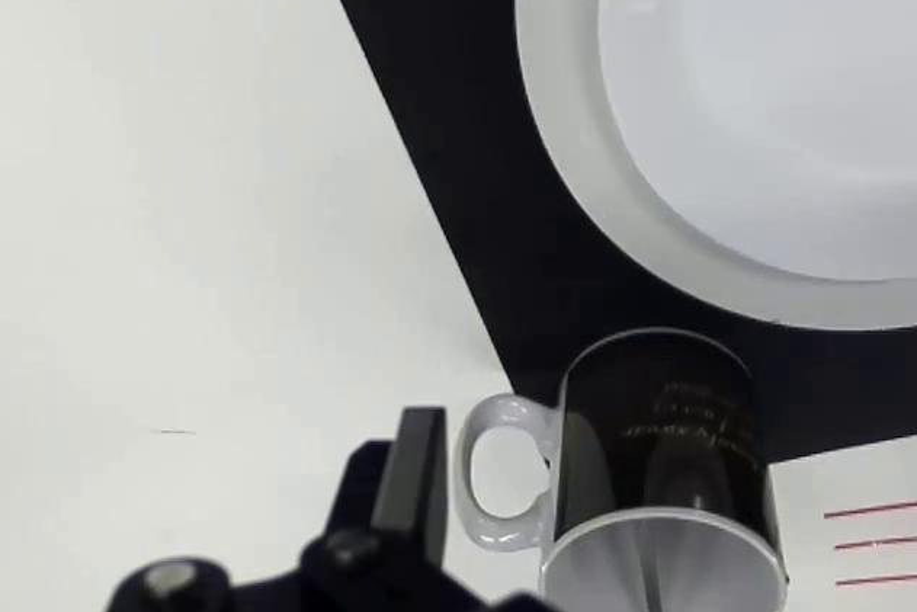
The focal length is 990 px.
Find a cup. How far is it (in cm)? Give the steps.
Location: (653, 564)
Edges: (467, 532), (769, 479)
Size in pixels = sqrt((769 - 467)^2 + (532 - 479)^2) = 307 px
True size ≈ 11.2 cm
Distance from the camera = focal length * true size / size in pixels = 990 * 11.2 / 307 = 36.1 cm
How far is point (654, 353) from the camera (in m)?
0.395
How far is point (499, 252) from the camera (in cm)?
39.1
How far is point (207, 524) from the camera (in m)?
0.504
